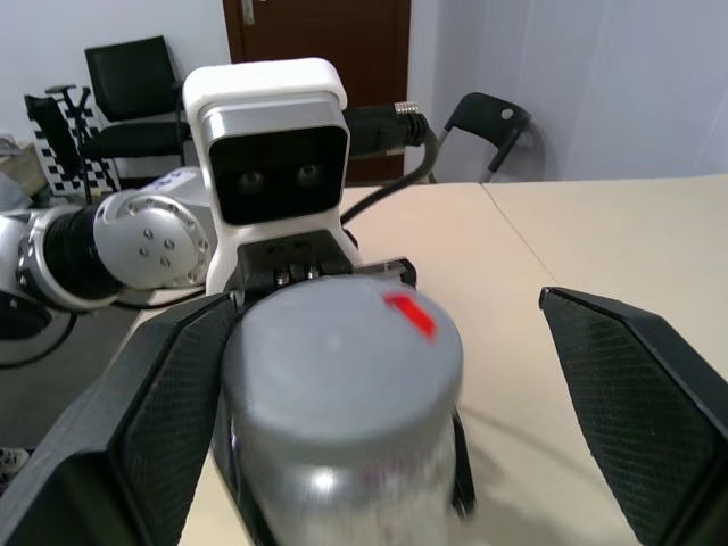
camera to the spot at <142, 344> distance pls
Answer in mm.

70 mm

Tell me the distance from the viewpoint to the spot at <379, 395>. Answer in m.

0.078 m

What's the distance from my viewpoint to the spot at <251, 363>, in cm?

8.6 cm

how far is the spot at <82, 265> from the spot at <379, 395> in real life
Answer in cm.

23.6 cm

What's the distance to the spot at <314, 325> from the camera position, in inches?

3.6 in

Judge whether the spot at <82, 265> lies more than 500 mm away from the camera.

No

